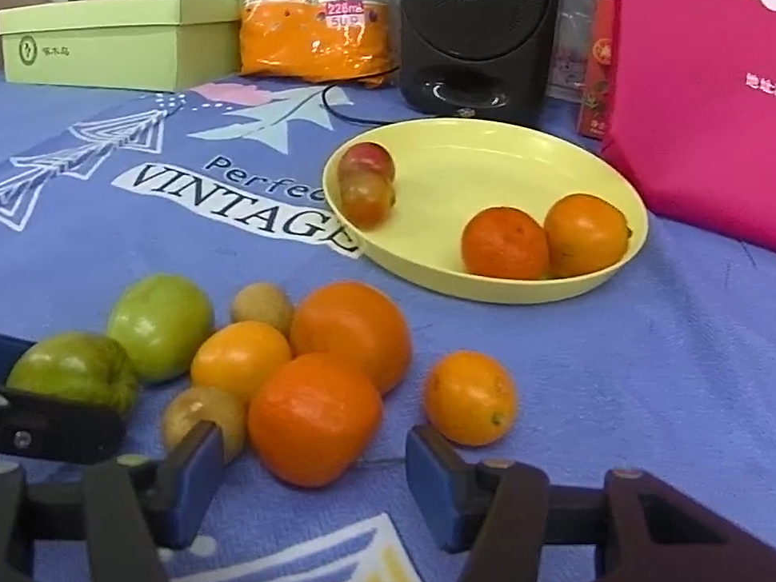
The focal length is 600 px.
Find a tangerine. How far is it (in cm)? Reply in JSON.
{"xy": [502, 241], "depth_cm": 25.4}
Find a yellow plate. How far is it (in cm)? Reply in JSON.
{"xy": [454, 165], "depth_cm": 37.7}
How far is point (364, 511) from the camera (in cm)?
16.7
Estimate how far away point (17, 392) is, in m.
0.145
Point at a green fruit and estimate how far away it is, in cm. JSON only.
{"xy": [75, 368], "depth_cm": 17.3}
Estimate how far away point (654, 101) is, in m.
0.301
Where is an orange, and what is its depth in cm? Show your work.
Pixel: (315, 414)
Opposite edges: (265, 466), (360, 371)
Apparent size = √((360 - 265)² + (466 - 371)²) = 134 px
Actual size ≈ 4.0 cm
Distance from the camera = focal length · actual size / apparent size = 600 · 4.0 / 134 = 17.9 cm
